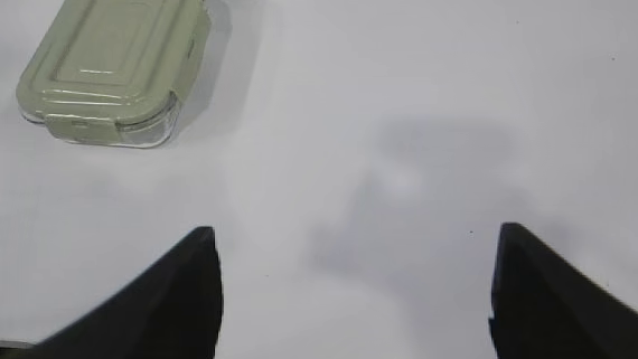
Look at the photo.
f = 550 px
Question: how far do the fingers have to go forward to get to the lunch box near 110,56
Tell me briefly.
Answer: Around 277mm to go.

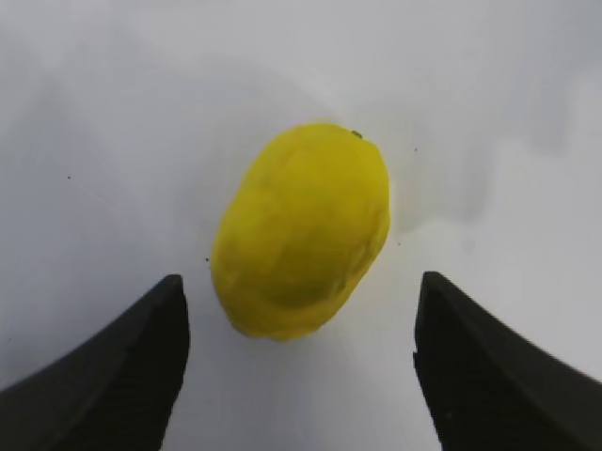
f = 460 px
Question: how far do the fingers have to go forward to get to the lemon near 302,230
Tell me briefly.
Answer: Around 10mm to go.

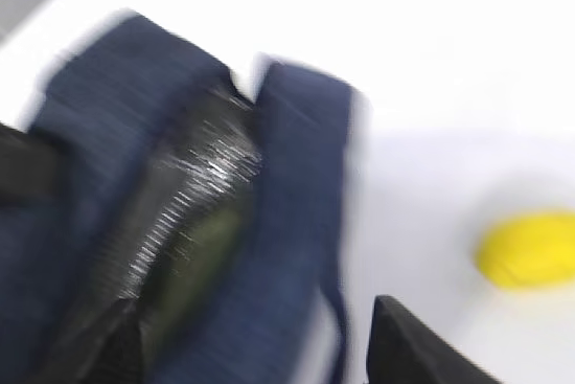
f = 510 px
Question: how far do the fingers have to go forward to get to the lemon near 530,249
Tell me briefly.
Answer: Around 214mm to go.

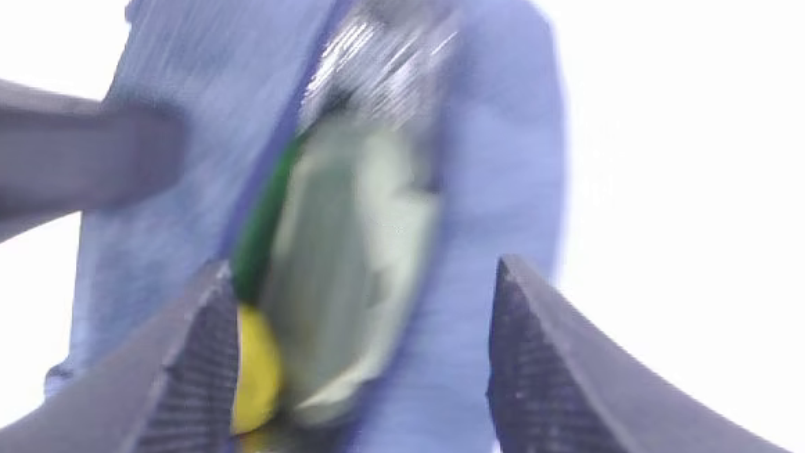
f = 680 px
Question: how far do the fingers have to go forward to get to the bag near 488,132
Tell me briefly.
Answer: Around 34mm to go.

